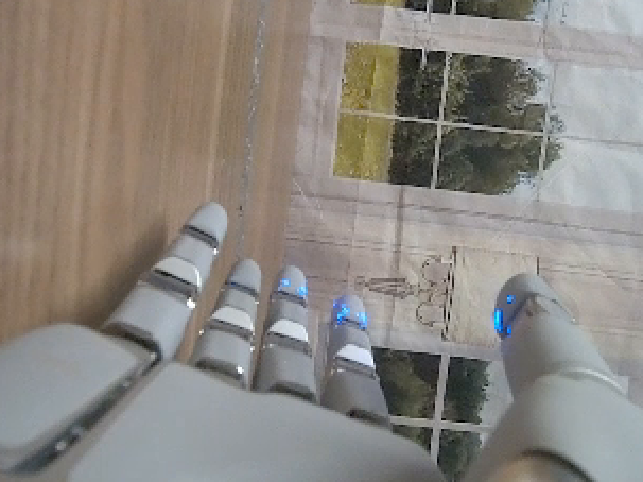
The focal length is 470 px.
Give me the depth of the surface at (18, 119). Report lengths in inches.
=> Seen from the camera, the surface at (18, 119) lies at a depth of 4.4 in.
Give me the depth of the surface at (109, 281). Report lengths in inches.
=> Seen from the camera, the surface at (109, 281) lies at a depth of 6.3 in.
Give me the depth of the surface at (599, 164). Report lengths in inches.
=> Seen from the camera, the surface at (599, 164) lies at a depth of 22.6 in.
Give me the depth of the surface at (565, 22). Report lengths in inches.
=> Seen from the camera, the surface at (565, 22) lies at a depth of 22.7 in.
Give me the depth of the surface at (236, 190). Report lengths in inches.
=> Seen from the camera, the surface at (236, 190) lies at a depth of 12.5 in.
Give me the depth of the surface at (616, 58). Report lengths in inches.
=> Seen from the camera, the surface at (616, 58) lies at a depth of 22.6 in.
